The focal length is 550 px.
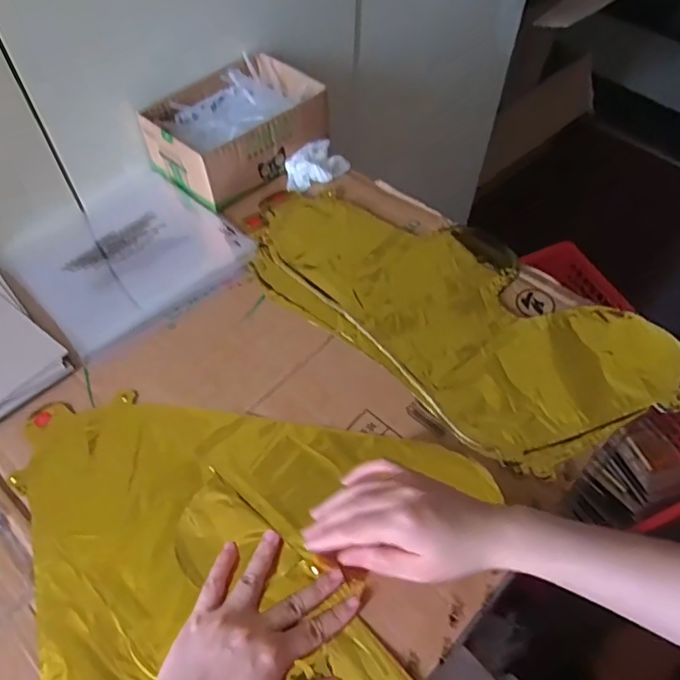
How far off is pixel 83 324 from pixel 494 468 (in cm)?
50.7

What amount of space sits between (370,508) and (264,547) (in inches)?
3.93

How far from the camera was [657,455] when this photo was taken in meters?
0.908

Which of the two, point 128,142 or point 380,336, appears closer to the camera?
point 380,336

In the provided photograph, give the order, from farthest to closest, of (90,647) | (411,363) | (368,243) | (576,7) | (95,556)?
(576,7), (368,243), (411,363), (95,556), (90,647)

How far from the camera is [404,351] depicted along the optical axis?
51.6 centimetres

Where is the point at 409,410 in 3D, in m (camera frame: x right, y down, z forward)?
(0.061, 0.065, 0.485)

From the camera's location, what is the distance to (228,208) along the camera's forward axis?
651 mm

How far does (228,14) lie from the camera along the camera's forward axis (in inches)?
28.97

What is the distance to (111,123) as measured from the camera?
27.10 inches

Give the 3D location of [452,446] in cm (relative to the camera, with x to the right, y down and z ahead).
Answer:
(9.6, 9.3, 46.8)

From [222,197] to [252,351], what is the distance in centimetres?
21.3

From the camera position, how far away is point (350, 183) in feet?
2.179

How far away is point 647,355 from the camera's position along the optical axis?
527 mm

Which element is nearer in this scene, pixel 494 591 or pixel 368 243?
pixel 494 591

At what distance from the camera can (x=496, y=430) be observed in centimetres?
47.3

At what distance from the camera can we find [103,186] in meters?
0.687

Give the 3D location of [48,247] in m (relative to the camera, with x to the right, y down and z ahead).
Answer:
(-0.343, -0.106, 0.648)

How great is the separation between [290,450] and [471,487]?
0.505 ft

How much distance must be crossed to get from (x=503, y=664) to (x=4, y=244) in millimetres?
1159

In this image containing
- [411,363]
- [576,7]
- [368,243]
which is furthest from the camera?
[576,7]

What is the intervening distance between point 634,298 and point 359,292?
7.522 ft
